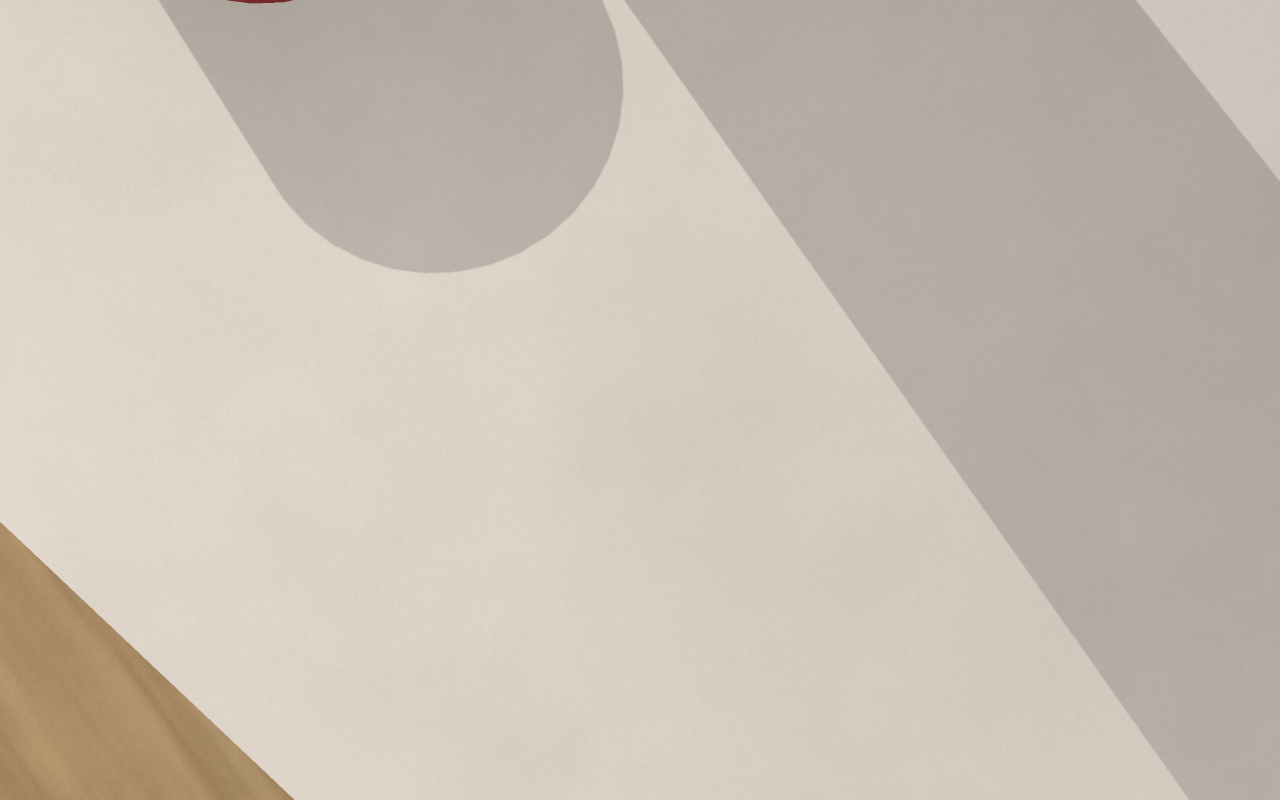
the surface at (390, 643) depth (millimeters): 649
the surface at (155, 465) z-depth (millimeters): 652
range the surface at (1251, 433) to the surface at (1263, 188) (millimeters): 41
the surface at (629, 740)–the surface at (390, 643) distance (millimeters): 42
lens-to-surface at (1263, 188) distance (millimeters): 657
the surface at (413, 400) camera distance (millimeters): 653
the surface at (629, 740) distance from lens (millimeters): 648
